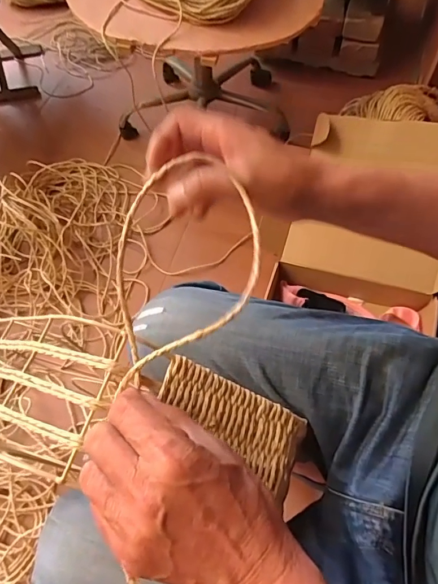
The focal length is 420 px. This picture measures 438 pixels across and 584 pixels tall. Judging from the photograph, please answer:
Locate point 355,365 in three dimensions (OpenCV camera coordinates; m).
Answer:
(0.127, 0.069, 0.395)

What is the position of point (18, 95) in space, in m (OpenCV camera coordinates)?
(-0.620, -0.607, 1.291)

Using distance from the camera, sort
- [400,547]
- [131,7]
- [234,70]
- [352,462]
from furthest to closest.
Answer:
[234,70] > [131,7] > [352,462] > [400,547]

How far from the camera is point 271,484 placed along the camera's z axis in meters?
0.357

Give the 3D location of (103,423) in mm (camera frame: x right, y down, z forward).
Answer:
(-72, 82, 258)

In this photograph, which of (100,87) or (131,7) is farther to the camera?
(100,87)

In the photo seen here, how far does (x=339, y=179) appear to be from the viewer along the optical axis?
1.101 ft

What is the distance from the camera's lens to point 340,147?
2.987 ft

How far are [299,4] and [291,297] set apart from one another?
1.932ft

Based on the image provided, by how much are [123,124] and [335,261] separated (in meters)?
0.711

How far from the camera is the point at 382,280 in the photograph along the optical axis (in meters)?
0.853

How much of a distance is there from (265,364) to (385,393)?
11.4 centimetres

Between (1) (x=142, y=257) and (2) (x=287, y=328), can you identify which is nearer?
(2) (x=287, y=328)

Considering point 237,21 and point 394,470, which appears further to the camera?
point 237,21

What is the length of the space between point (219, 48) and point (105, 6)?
244mm

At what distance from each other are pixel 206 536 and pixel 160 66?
51.58 inches

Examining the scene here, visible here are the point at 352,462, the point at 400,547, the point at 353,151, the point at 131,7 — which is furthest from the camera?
the point at 353,151

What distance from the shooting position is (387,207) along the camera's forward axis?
0.343 m

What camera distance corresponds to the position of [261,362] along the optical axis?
1.311 feet

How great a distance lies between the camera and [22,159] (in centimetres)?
121.8

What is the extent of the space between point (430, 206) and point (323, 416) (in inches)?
8.19

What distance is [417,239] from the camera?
0.368 m

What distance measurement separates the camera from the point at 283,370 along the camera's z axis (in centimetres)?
39.8
